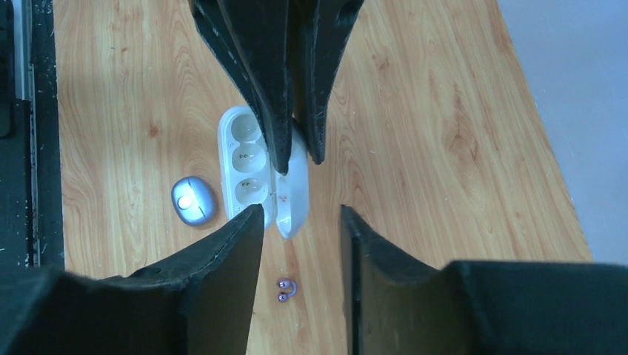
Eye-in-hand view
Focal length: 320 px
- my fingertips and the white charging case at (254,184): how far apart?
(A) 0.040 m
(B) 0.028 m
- (B) 0.028 m
